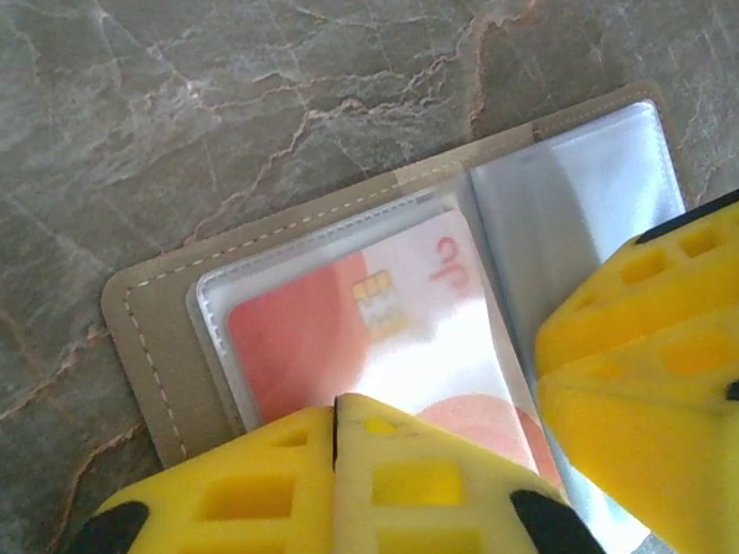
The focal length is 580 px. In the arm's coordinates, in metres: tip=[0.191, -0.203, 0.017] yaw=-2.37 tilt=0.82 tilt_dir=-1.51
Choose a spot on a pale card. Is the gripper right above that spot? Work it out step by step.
Pale card: pixel (345, 331)
Spot straight below the gripper: (313, 418)
Offset right in the picture ≈ 0.005 m
Offset up in the picture ≈ 0.015 m
Picture right, in the arm's axes = (cos(yaw), sin(yaw)) = (cos(-2.37), sin(-2.37)) = (-0.717, -0.697)
Picture up, in the arm's axes = (-sin(yaw), cos(yaw)) = (0.697, -0.717)
Move = offset right × picture right + offset up × picture up = 0.005 × (-0.717, -0.697) + 0.015 × (0.697, -0.717) = (0.007, -0.014) m
Target = tip + move = (0.191, -0.203) + (0.007, -0.014) = (0.198, -0.217) m
Distance to move = √(0.007² + (-0.014)²) = 0.016 m
Lined up (within 0.02 m)? 0.016 < 0.02, so yes
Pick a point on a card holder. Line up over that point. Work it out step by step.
Card holder: pixel (156, 318)
Spot straight below the gripper: (313, 418)
Offset right in the picture ≈ -0.029 m
Offset up in the picture ≈ 0.018 m
Picture right, in the arm's axes = (cos(yaw), sin(yaw)) = (cos(-2.37), sin(-2.37)) = (-0.717, -0.697)
Picture up, in the arm's axes = (-sin(yaw), cos(yaw)) = (0.697, -0.717)
Move = offset right × picture right + offset up × picture up = -0.029 × (-0.717, -0.697) + 0.018 × (0.697, -0.717) = (0.033, 0.007) m
Target = tip + move = (0.191, -0.203) + (0.033, 0.007) = (0.224, -0.196) m
Distance to move = √(0.033² + 0.007²) = 0.034 m
Lined up before the move (within 0.02 m)? 0.034 ≥ 0.02, so no
